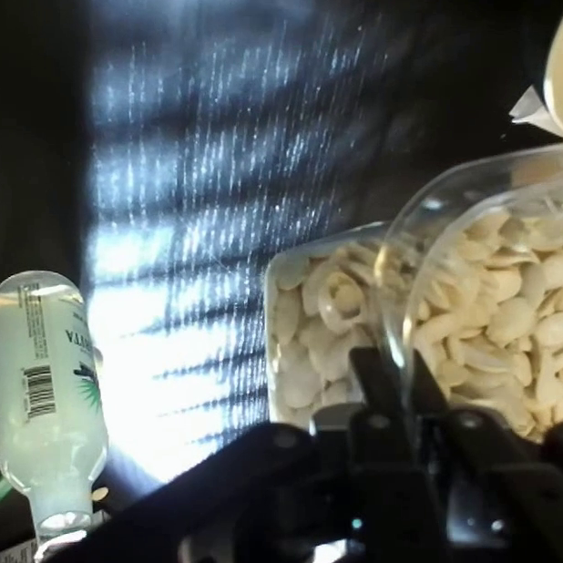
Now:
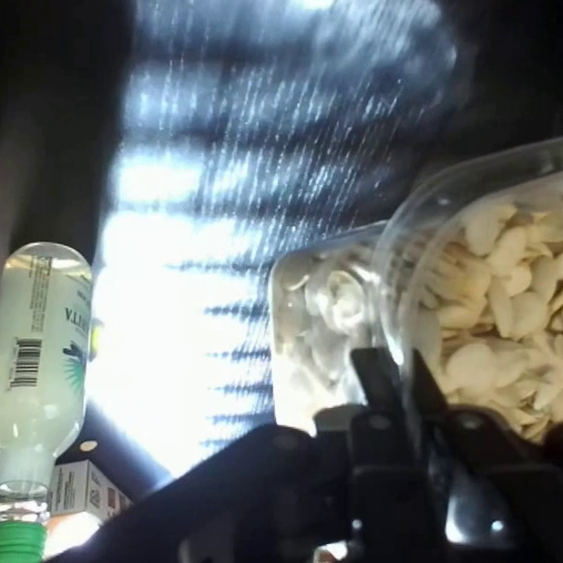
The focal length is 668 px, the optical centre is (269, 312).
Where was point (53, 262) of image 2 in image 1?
[41, 289]
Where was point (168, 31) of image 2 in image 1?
[125, 10]
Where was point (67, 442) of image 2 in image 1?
[99, 466]
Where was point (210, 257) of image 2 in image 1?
[198, 255]
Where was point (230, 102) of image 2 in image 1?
[197, 80]
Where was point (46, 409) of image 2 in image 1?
[70, 436]
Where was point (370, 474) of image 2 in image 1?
on the gripper
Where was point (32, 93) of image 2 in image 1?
out of view
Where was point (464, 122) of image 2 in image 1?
[426, 61]
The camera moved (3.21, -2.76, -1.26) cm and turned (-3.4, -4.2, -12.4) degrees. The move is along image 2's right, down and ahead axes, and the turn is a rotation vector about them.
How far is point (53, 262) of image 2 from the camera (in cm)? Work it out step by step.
Same point in image 1: (41, 289)
Lens distortion: small
Corrected for the turn = (41, 289) rotated by (3.4, 4.2, 12.4) degrees = (107, 208)
Parallax in x = 107 − 53 = 54 px
Pixels from centre = 107 − 269 = -162 px
Depth = (focal length × move right − pixels from centre × move ahead) ÷ parallax = (668 × 3.21 − (-162) × (-1.26)) ÷ 54 = (2144.28 − 204.12) ÷ 54 = 1940.16 ÷ 54 = 35.9 cm
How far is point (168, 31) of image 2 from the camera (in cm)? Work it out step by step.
Same point in image 1: (125, 10)
Lens distortion: small
Corrected for the turn = (125, 10) rotated by (3.4, 4.2, 12.4) degrees = (245, -55)
Parallax in y = -55 − 31 = -86 px
Pixels from centre = -55 − 312 = -367 px
Depth = (focal length × move down − pixels from centre × move ahead) ÷ parallax = (668 × (-2.76) − (-367) × (-1.26)) ÷ (-86) = (-1843.68 − 462.42) ÷ (-86) = -2306.1 ÷ (-86) = 26.8 cm
